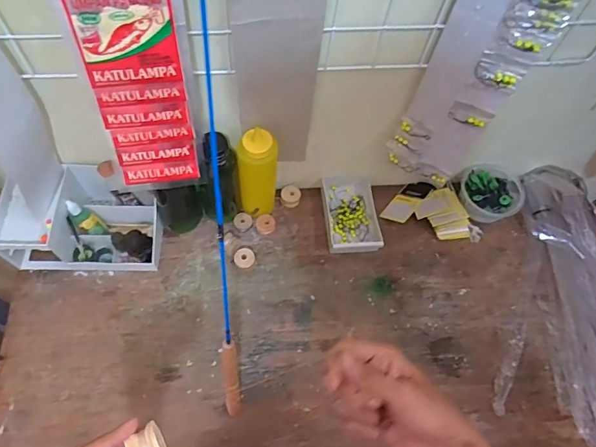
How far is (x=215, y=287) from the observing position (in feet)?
2.251

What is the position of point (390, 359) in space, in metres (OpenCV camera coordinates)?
(0.076, 0.113, 0.367)

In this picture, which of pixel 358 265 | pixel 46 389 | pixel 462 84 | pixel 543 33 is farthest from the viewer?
pixel 358 265

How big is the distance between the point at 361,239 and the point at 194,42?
415 millimetres

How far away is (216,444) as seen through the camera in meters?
0.597

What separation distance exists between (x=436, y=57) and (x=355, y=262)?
13.75 inches

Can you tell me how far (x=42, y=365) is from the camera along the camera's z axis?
2.024ft

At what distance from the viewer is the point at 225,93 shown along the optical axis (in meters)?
0.562

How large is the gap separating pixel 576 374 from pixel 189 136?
0.637 meters

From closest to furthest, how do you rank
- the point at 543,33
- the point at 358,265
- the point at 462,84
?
the point at 543,33 → the point at 462,84 → the point at 358,265

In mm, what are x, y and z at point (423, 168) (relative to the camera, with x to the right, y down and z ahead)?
(191, -84, 683)

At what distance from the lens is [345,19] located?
493 millimetres

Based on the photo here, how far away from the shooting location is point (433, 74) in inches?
21.36

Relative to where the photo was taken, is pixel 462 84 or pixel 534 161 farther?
pixel 534 161

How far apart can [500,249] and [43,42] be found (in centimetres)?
73.7

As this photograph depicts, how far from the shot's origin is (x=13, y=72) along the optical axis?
18.73 inches

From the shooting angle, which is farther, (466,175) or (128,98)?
(466,175)

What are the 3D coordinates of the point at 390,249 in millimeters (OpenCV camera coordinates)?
(157, 44, 762)

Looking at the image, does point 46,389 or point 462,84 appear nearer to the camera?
point 462,84

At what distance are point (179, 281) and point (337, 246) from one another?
263mm

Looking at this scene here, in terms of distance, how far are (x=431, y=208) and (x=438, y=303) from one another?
155 millimetres

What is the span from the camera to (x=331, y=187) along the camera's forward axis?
788 millimetres

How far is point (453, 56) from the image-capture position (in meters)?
0.508
